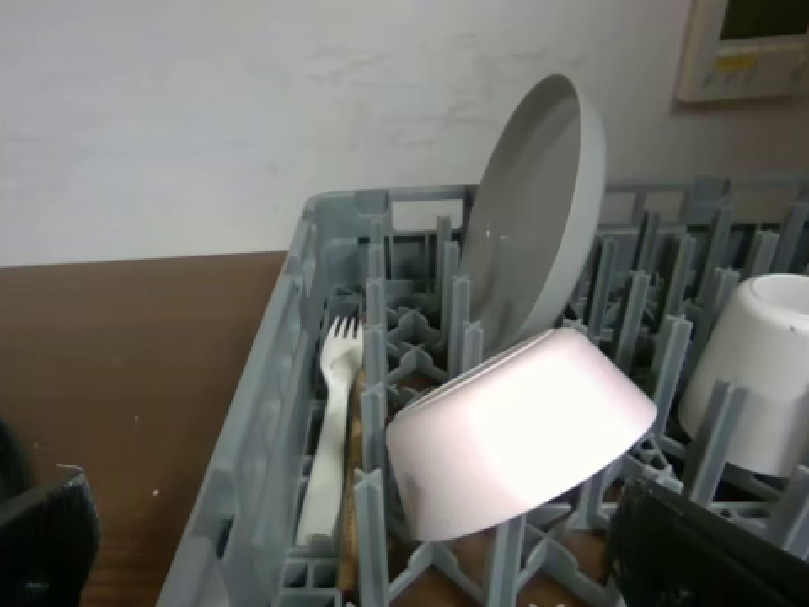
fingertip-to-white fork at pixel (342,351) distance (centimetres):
24.6
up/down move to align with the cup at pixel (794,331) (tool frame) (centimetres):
4.5 down
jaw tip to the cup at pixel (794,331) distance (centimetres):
25.5
